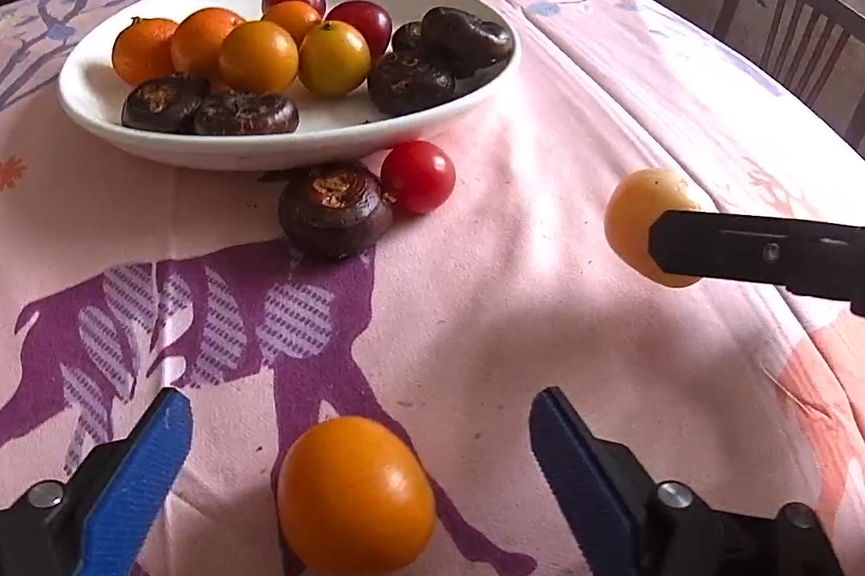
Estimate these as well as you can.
**Question:** If each object's y is its pixel distance from the top edge of the image, which is nearer zero, the orange near (356, 496) or the dark chestnut? Format: JSON
**Answer:** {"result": "the dark chestnut"}

**Question:** Suppose the wrist-camera picture is spun 180 degrees. Of the dark chestnut or the orange near (356, 496), which ends up closer to the image's top? Format: JSON
**Answer:** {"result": "the orange"}

**Question:** Rebuilding this photo as paper cutout layers, should the red tomato near (419, 176) be placed in front of the orange near (356, 496)? Format: JSON
**Answer:** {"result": "no"}

